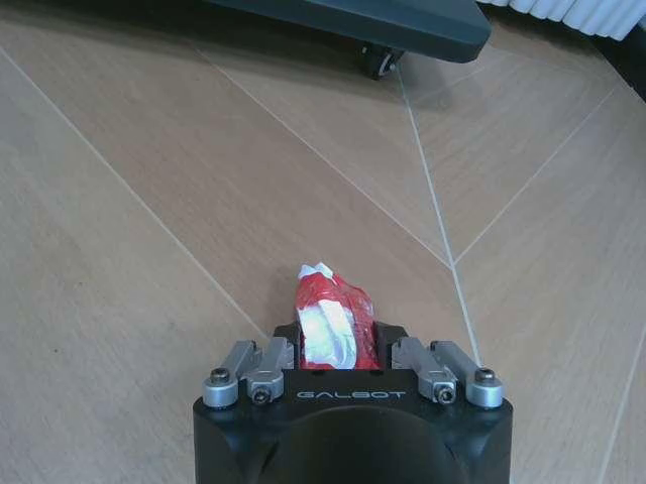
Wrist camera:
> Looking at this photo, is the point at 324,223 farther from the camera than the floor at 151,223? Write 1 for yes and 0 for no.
1
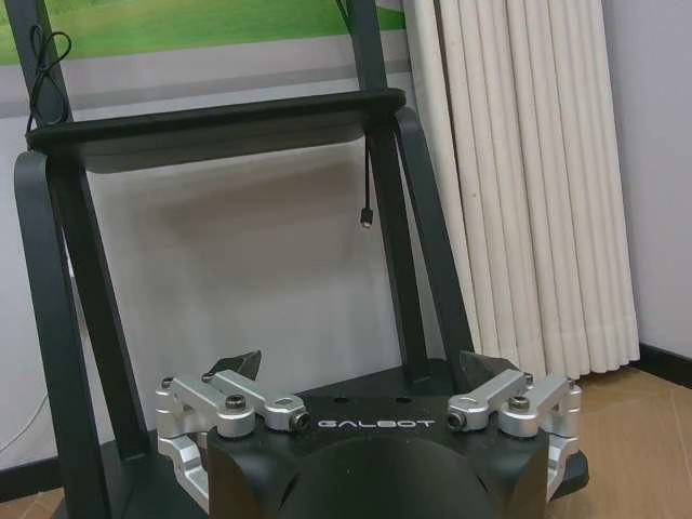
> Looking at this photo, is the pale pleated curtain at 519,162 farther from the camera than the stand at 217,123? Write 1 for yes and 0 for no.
1
